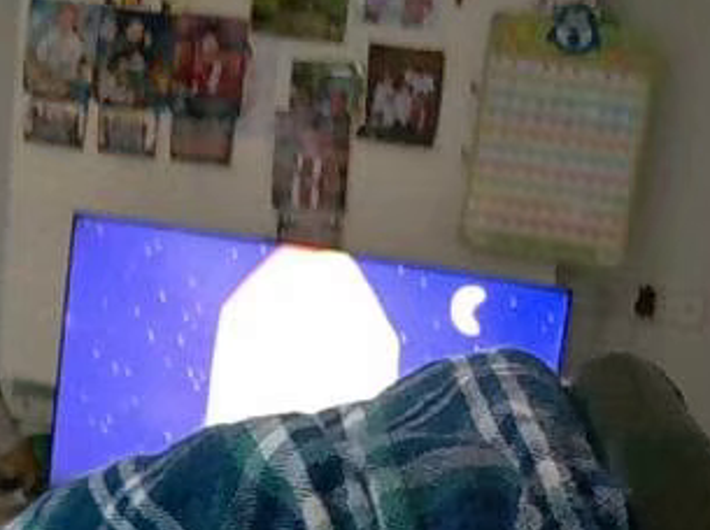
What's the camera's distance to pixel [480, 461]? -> 7.9 cm
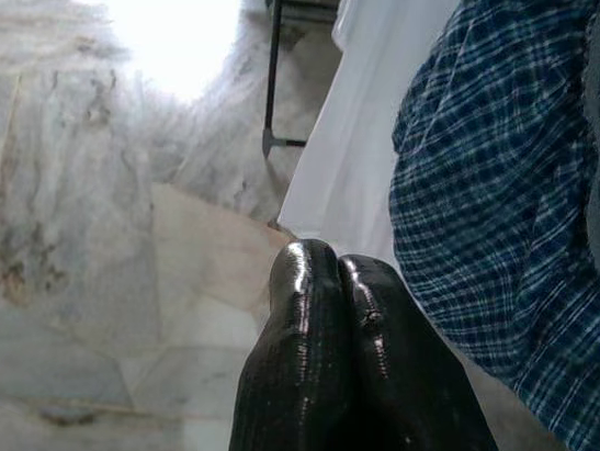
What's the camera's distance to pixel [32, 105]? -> 109.9 cm
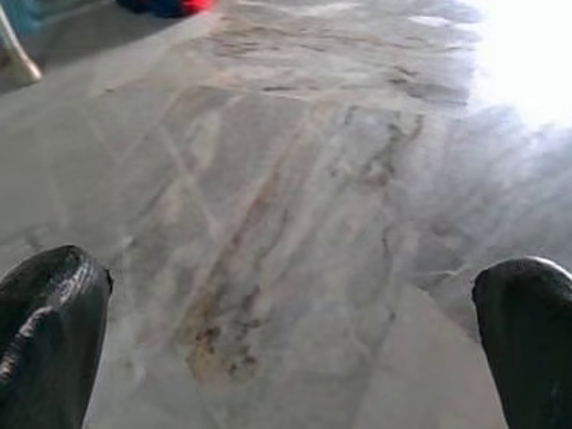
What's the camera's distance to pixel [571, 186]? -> 114.6 cm
